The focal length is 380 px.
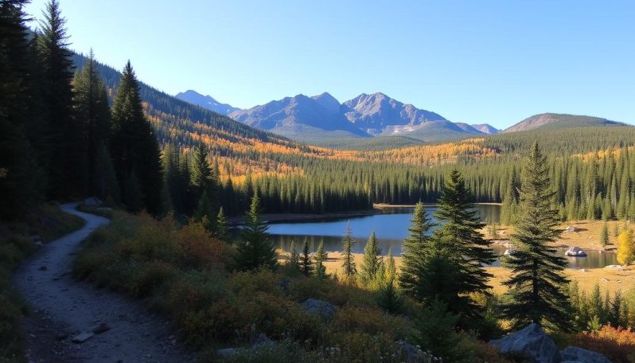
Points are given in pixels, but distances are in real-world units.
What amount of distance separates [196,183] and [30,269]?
4078 centimetres

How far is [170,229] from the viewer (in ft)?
66.1

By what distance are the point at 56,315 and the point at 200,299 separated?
408 centimetres

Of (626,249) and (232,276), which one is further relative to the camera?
(626,249)

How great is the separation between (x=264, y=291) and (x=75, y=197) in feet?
129

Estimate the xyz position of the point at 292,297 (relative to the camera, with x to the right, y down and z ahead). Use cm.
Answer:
(-76, 361, 1176)

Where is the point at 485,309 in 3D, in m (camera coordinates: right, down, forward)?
(9.97, 7.55, 21.70)

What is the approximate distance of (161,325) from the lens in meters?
8.63

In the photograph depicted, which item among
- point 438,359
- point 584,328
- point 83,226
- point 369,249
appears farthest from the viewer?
point 369,249

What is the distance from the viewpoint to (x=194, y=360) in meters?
6.84

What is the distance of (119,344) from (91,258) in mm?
6478

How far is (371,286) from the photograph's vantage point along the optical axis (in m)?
29.8

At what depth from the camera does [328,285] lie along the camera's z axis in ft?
50.0

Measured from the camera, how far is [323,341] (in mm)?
7099

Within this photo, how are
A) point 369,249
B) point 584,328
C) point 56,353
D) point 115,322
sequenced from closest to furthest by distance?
1. point 56,353
2. point 115,322
3. point 584,328
4. point 369,249

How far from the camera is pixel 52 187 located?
37.2 meters

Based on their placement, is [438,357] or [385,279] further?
[385,279]

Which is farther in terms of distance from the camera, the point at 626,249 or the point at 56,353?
the point at 626,249

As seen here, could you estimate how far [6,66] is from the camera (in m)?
12.1

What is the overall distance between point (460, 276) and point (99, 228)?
18854mm

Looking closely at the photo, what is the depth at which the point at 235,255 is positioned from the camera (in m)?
17.5

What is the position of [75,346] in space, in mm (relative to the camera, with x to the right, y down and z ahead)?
(-4882, 3357, 7892)

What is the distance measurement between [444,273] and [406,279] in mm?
6512
